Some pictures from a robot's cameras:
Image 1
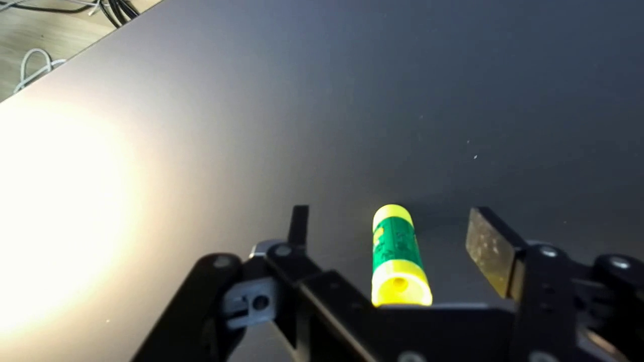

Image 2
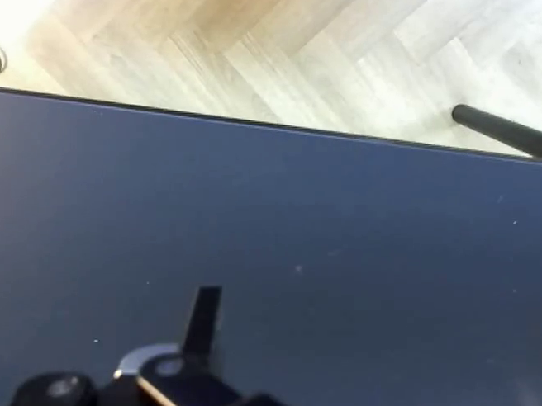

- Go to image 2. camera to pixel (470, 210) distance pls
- 52.4 centimeters
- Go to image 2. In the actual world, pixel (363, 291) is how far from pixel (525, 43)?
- 92.5 centimeters
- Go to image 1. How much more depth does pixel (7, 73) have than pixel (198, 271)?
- 142.1 centimeters
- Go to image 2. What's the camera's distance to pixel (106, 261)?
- 51.8 centimeters
